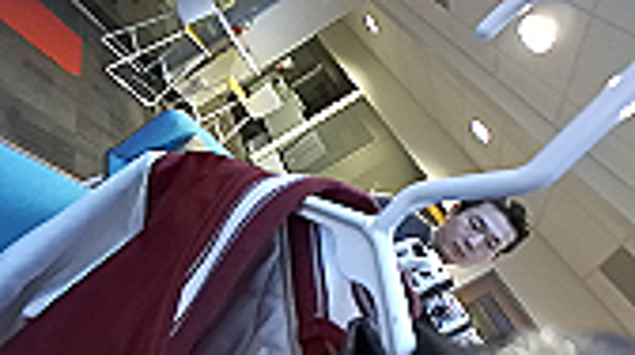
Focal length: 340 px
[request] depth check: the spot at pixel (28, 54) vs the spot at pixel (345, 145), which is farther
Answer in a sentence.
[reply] Given the spot at pixel (28, 54) and the spot at pixel (345, 145), the farther one from the lens is the spot at pixel (345, 145).
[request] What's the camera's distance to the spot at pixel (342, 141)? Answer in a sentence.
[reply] The distance from the camera to the spot at pixel (342, 141) is 14 feet.
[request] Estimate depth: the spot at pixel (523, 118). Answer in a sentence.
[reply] From where the picture was taken, the spot at pixel (523, 118) is about 8 feet away.
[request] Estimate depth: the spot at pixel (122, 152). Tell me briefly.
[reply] The depth of the spot at pixel (122, 152) is 5 feet.
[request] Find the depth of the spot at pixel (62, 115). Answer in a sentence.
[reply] Relative to the camera, the spot at pixel (62, 115) sits at a depth of 7 feet.
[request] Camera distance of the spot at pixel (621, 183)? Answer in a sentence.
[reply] The distance from the camera to the spot at pixel (621, 183) comes out to 7 feet.
